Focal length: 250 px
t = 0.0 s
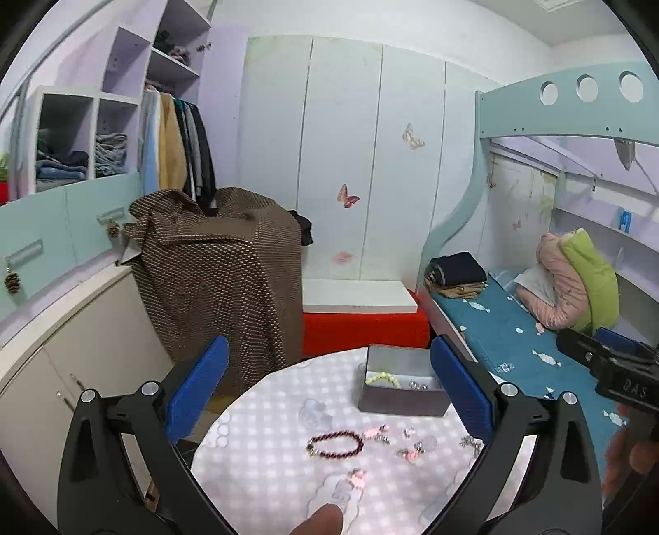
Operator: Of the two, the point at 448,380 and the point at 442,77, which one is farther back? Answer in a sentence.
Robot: The point at 442,77 is further away.
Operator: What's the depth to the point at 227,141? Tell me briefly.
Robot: Roughly 113.7 cm.
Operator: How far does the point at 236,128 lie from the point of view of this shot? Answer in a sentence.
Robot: The point at 236,128 sits about 112.8 cm away.
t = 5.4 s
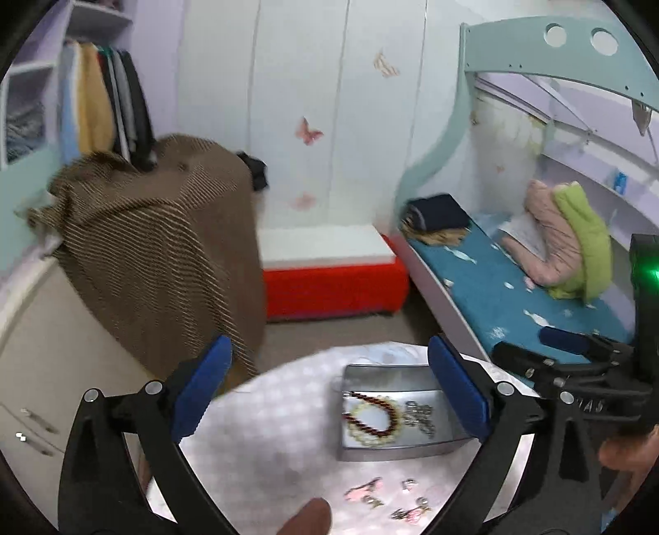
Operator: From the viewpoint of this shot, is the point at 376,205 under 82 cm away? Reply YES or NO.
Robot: NO
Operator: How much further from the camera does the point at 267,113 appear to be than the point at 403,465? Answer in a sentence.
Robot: The point at 267,113 is farther by 75.0 cm.
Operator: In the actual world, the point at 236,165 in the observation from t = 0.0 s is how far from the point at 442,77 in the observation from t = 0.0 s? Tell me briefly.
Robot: About 129.5 cm, straight-line.
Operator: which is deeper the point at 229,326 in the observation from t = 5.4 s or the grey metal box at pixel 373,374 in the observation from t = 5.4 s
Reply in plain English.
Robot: Farther: the point at 229,326 in the observation from t = 5.4 s
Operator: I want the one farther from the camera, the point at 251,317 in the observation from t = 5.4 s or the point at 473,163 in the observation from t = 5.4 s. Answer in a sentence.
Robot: That's the point at 473,163 in the observation from t = 5.4 s.
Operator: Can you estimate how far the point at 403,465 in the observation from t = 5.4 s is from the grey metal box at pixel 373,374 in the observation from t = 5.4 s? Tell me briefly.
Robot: Looks like 11.8 cm.
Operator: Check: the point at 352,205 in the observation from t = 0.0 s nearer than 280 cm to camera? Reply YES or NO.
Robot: YES
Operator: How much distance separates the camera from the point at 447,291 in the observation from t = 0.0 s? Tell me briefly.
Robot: Approximately 125.2 cm.
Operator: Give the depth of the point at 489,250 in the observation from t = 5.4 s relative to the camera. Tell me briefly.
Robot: 116.1 cm, roughly.
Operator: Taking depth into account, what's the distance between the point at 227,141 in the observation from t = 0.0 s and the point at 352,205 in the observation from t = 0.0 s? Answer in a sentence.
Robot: It's about 77.1 cm.
